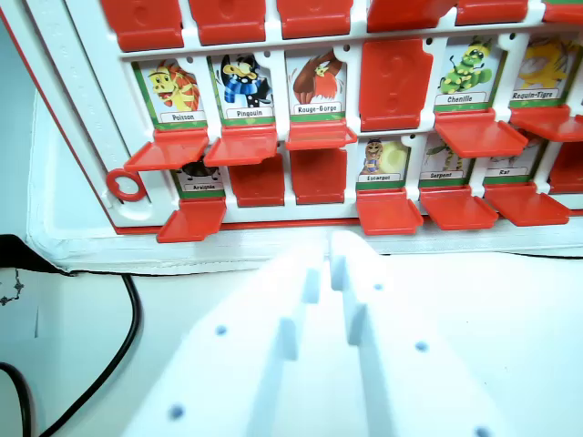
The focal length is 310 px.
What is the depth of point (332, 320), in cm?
19.1
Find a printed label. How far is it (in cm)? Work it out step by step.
Position in the image: (170, 93)
Endpoints: (145, 102), (196, 85)
Span in pixels = sqrt((196 - 145)^2 + (102 - 85)^2) = 54 px
True span: about 2.5 cm
Depth = focal length * true span / span in pixels = 310 * 2.5 / 54 = 14.4 cm
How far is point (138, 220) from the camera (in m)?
0.18
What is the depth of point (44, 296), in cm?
20.2
